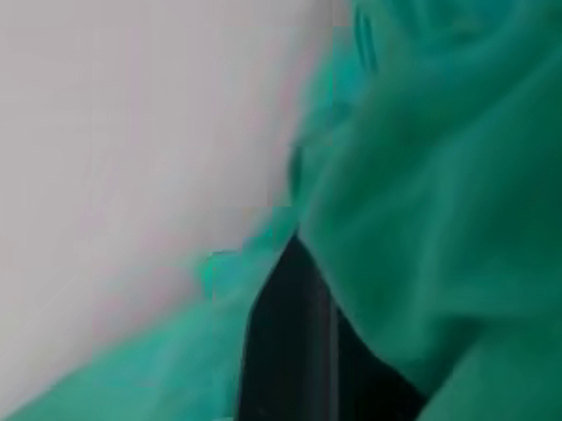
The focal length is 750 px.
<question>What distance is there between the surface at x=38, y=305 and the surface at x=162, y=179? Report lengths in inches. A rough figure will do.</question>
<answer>Approximately 2 in</answer>
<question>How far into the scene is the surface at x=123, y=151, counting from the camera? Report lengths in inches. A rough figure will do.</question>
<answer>Approximately 10 in</answer>
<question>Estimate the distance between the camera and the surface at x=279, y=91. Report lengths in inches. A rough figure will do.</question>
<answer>Approximately 10 in</answer>
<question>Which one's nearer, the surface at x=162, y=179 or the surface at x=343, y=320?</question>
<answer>The surface at x=343, y=320</answer>
